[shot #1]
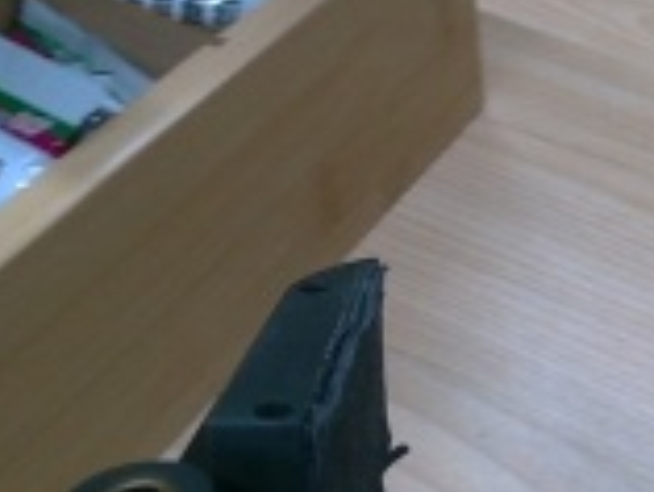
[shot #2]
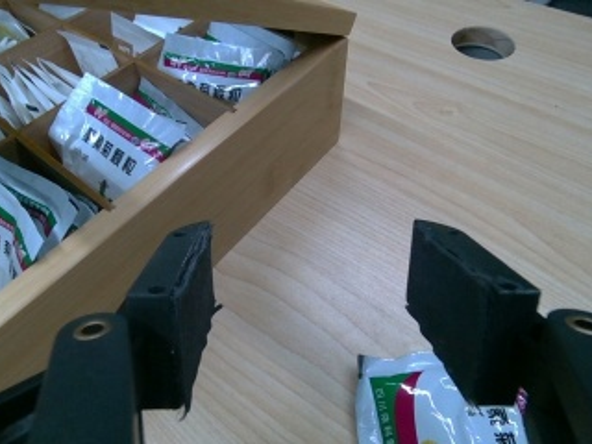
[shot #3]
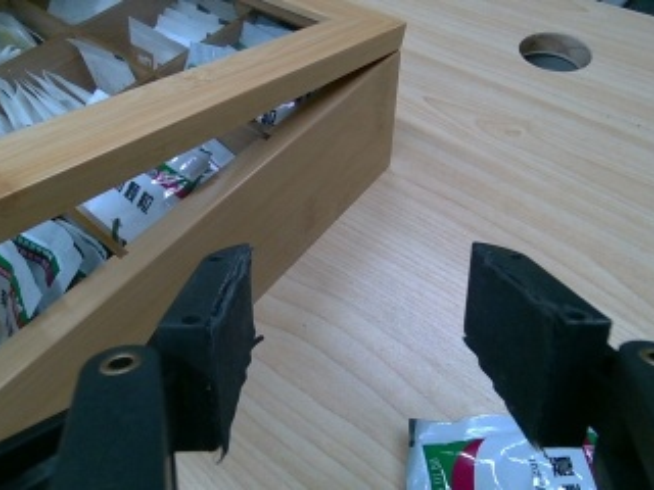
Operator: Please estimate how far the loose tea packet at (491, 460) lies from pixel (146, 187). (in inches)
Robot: 6.4 inches.
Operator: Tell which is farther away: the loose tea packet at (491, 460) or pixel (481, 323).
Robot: The loose tea packet at (491, 460).
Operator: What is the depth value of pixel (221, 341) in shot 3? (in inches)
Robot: 2.9 inches.
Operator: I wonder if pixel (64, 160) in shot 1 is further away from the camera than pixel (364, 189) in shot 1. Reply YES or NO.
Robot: NO.
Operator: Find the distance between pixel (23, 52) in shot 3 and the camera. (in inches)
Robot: 8.9 inches.
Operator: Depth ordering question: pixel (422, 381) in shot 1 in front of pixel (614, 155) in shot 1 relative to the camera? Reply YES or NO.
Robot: YES.
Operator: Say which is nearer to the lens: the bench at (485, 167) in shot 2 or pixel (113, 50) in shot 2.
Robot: Pixel (113, 50) in shot 2.
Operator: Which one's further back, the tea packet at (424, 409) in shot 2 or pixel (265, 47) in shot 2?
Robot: Pixel (265, 47) in shot 2.
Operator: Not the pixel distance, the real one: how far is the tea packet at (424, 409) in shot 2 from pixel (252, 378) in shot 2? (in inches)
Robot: 3.0 inches.
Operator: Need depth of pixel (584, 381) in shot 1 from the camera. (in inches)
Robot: 8.4 inches.
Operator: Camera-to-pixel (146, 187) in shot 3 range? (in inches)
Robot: 6.3 inches.
